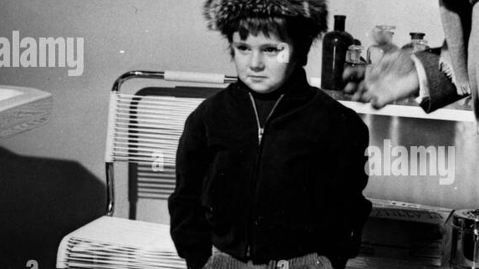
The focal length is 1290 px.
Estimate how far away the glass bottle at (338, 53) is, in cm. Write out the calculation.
Edge pixels: (342, 15), (327, 91)
True span ≈ 19.1 cm
Apparent span = √((342 − 327)² + (91 − 15)²) = 77 px
Distance from the camera = focal length × true span / apparent span = 1290 × 19.1 / 77 = 320.0 cm
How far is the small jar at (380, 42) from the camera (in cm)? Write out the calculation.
Edge pixels: (375, 25), (375, 63)
True span ≈ 9.1 cm
Apparent span = 63 − 25 = 38 px
Distance from the camera = focal length × true span / apparent span = 1290 × 9.1 / 38 = 308.9 cm
